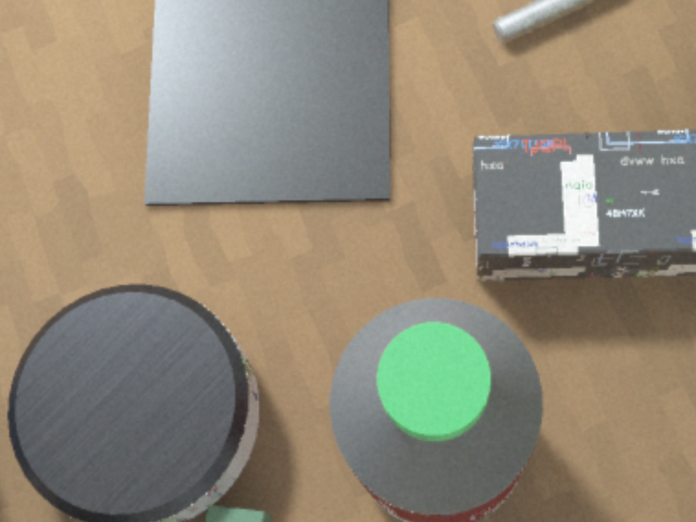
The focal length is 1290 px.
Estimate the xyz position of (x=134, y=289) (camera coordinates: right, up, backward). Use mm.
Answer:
(-76, -10, -466)

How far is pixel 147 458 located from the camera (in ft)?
1.471

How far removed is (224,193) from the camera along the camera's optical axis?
50.5cm

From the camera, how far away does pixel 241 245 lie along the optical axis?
50.2 cm

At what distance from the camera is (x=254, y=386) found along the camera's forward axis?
47.3 cm

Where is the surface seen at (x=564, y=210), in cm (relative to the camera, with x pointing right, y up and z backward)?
(7.7, 1.8, -45.7)

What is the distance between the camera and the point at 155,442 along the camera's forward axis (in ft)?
1.475

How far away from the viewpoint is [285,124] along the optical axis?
510mm

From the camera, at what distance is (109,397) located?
455 millimetres

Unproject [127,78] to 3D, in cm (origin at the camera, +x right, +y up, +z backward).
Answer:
(-8.9, 7.4, -52.4)

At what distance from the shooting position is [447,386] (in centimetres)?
34.2

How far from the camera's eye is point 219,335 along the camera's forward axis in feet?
1.503
